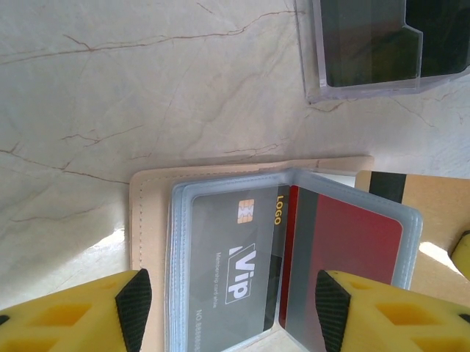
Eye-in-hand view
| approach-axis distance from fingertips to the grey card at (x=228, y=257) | 4 cm. |
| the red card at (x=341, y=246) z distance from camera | 13 cm. |
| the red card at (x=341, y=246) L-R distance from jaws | Right: 5 cm. |
